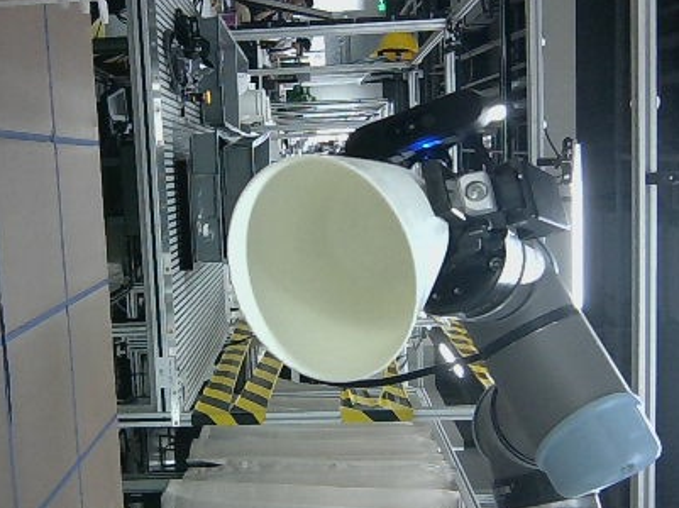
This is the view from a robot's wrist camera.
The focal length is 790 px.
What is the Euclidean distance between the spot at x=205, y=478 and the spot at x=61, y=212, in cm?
104.6 cm

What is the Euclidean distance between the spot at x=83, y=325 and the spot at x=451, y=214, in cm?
95.3 cm

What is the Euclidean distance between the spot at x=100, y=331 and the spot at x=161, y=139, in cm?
74.3 cm

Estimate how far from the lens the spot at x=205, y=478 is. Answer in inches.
77.0 in

